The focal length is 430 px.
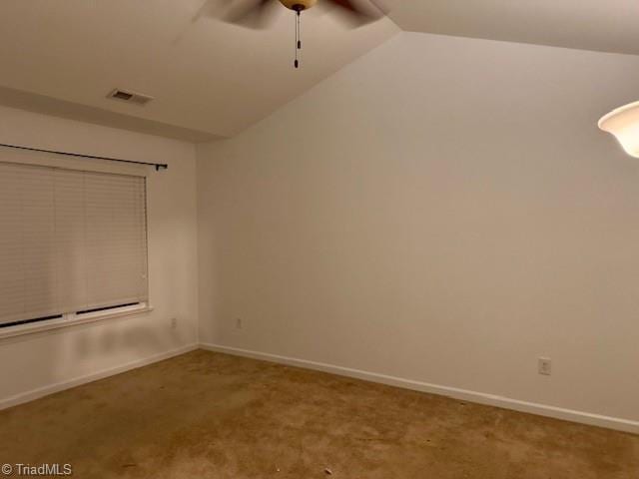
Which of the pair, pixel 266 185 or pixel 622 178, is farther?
pixel 266 185

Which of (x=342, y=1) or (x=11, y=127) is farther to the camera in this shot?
(x=11, y=127)

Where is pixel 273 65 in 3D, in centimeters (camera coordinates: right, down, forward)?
(-37, -138, 345)

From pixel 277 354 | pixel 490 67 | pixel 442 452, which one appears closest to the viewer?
pixel 442 452

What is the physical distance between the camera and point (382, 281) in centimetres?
372

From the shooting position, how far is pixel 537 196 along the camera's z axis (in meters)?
3.09

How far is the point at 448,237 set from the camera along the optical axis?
11.2 ft

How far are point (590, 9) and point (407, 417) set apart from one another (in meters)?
2.70

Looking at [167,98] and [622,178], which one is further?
[167,98]

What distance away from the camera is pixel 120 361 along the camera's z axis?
4.06 metres

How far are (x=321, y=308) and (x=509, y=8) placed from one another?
2.72 metres

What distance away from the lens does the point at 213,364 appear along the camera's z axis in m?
4.27

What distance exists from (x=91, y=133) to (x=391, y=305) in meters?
2.97

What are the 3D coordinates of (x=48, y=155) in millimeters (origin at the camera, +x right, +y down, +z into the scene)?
(-2151, -669, 3451)

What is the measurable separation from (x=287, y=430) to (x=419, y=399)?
44.2 inches

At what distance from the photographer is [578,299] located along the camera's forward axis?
9.82 ft

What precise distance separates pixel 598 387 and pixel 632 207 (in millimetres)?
1232

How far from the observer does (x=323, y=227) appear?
13.1ft

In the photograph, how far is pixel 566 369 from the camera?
304cm

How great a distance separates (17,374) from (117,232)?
54.1 inches

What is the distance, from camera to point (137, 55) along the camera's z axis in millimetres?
2873

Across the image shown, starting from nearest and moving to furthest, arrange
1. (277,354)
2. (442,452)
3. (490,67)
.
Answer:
(442,452)
(490,67)
(277,354)

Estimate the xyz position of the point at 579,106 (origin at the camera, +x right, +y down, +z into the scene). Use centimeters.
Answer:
(176, -90, 294)
